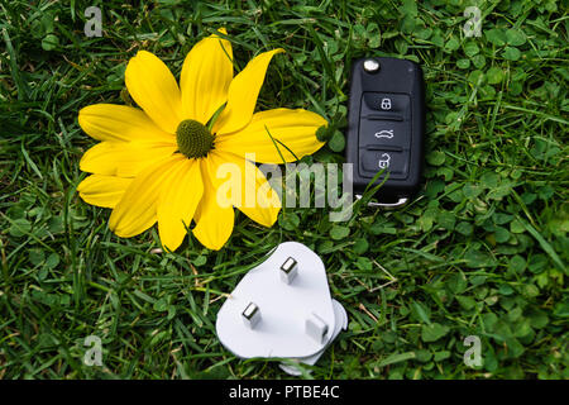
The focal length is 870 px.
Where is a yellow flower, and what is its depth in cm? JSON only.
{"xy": [186, 146], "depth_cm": 40.3}
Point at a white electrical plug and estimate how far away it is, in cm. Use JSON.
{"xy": [282, 309], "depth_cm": 40.1}
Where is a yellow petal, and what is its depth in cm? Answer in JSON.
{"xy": [281, 132], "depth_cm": 40.8}
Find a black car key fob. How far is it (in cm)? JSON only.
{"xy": [386, 127], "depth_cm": 40.9}
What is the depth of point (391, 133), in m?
0.41
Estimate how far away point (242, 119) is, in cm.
40.8
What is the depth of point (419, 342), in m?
0.40
